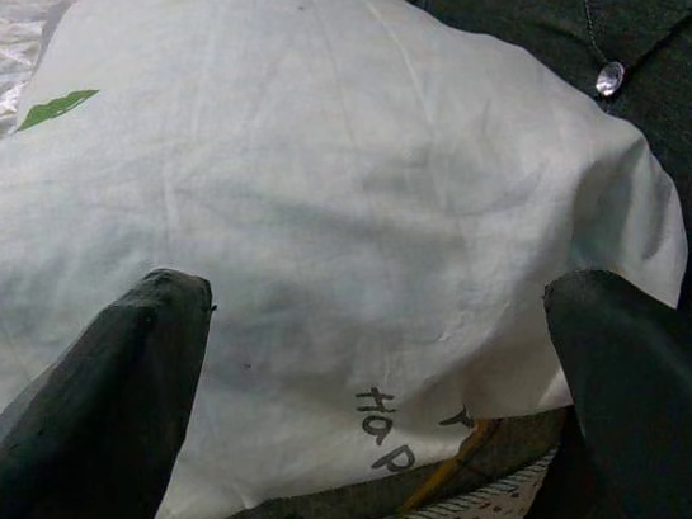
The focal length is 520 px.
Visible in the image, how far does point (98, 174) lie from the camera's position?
0.644ft

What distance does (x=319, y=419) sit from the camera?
0.729 feet

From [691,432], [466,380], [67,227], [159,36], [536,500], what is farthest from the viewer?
[536,500]

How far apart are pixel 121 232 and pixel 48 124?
6.7 cm

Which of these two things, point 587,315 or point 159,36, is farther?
point 159,36

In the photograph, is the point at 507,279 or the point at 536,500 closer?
the point at 507,279

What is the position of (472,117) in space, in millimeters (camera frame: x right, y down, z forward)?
(53, -59, 213)

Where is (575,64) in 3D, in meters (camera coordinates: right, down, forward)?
(0.138, -0.117, 0.308)

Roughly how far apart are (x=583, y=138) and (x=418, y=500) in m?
0.209

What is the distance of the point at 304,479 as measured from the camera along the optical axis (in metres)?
0.227

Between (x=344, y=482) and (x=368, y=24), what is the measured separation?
0.737ft

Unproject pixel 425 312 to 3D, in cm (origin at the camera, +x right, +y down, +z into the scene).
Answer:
(3.1, 2.1, 20.2)

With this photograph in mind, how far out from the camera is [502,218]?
20.0 centimetres

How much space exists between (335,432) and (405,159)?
0.121 metres

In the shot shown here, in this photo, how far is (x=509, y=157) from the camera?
0.672 ft

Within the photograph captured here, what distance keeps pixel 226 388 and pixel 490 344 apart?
10.7 cm

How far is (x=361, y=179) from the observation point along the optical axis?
0.199 meters

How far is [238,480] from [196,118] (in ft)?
0.496

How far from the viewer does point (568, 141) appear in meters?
0.210

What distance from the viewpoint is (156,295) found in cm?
8.2

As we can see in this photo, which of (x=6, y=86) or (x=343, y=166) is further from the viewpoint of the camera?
(x=6, y=86)

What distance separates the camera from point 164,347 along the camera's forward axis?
0.254 ft

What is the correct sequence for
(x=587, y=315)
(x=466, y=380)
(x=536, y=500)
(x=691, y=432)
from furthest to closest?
(x=536, y=500), (x=466, y=380), (x=587, y=315), (x=691, y=432)
